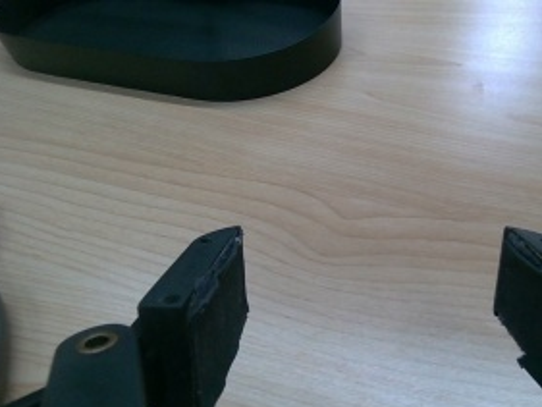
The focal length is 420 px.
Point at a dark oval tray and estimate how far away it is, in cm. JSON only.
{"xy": [220, 33], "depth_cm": 34.6}
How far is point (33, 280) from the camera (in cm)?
19.9
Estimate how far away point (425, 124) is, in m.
0.256
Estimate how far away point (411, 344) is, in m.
0.168
